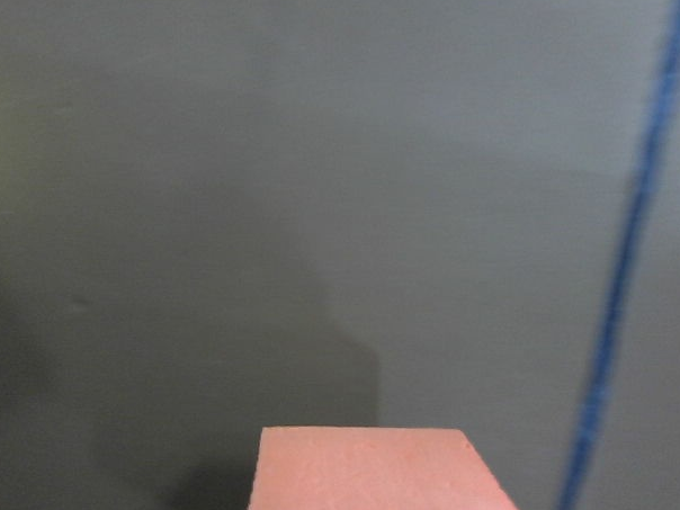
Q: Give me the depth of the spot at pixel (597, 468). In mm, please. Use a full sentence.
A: The spot at pixel (597, 468) lies at roughly 221 mm from the camera.
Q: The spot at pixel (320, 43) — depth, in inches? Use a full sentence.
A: Relative to the camera, the spot at pixel (320, 43) sits at a depth of 7.5 in.
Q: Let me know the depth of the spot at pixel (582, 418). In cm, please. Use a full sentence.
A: The estimated depth of the spot at pixel (582, 418) from the camera is 21.9 cm.
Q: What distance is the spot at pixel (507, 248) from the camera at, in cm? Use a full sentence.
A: Seen from the camera, the spot at pixel (507, 248) lies at a depth of 20.9 cm.
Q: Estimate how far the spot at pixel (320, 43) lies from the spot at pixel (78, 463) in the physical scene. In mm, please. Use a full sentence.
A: Measured point to point, the spot at pixel (78, 463) and the spot at pixel (320, 43) are 172 mm apart.
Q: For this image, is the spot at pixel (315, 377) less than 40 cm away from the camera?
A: Yes.
